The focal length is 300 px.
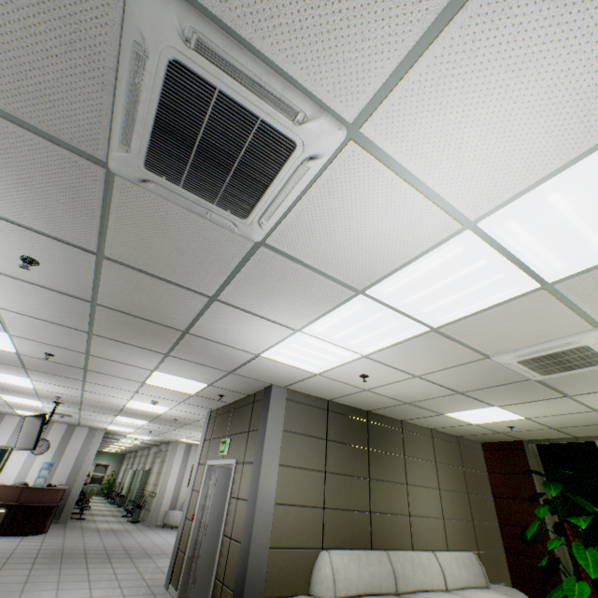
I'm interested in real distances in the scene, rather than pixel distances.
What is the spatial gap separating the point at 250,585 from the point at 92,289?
13.3ft

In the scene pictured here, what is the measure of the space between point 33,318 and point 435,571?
7.32 m

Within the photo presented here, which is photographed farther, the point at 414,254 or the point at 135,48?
the point at 414,254

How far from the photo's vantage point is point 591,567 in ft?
15.3

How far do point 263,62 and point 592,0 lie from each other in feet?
3.91

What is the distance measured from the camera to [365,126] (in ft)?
4.77

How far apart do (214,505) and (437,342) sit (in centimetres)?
557

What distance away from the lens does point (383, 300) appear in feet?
8.83

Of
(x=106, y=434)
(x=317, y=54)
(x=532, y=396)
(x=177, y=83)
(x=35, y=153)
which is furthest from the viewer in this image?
(x=106, y=434)

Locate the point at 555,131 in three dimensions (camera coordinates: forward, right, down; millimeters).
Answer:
(1393, 1195, -781)

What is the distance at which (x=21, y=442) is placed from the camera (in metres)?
7.95

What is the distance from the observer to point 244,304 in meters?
2.97

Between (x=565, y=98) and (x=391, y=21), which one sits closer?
(x=391, y=21)

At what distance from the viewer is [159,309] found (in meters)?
3.23

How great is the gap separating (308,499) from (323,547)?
26.0 inches

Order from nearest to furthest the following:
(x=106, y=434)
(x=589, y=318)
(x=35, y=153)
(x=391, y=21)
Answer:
(x=391, y=21) → (x=35, y=153) → (x=589, y=318) → (x=106, y=434)

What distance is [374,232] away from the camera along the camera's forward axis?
2.02m

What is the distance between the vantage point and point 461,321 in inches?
113

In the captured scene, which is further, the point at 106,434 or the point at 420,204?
the point at 106,434

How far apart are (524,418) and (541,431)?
1.18 meters

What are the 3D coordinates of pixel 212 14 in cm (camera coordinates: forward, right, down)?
(117, -34, -111)

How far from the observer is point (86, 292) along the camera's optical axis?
307 cm

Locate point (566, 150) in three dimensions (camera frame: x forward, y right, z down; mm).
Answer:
(1462, 1309, -724)
